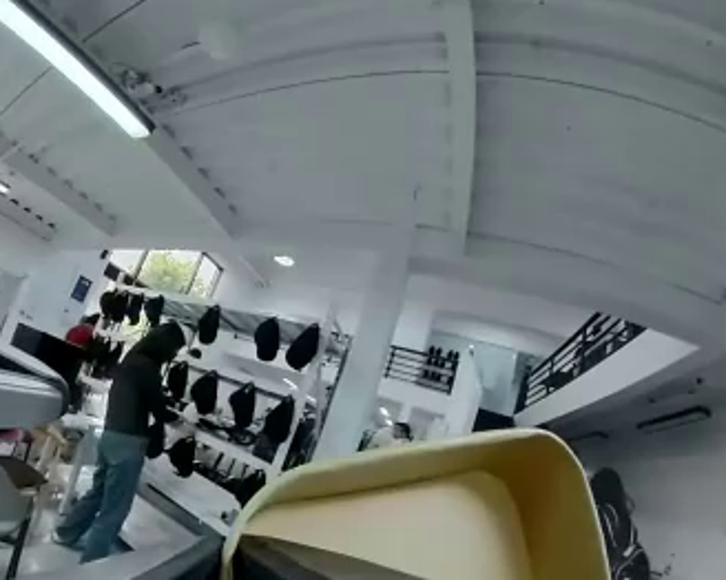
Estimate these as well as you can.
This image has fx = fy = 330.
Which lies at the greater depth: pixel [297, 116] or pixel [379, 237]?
pixel [379, 237]
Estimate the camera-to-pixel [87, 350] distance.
1.78 metres
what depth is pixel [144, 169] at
2.63 metres
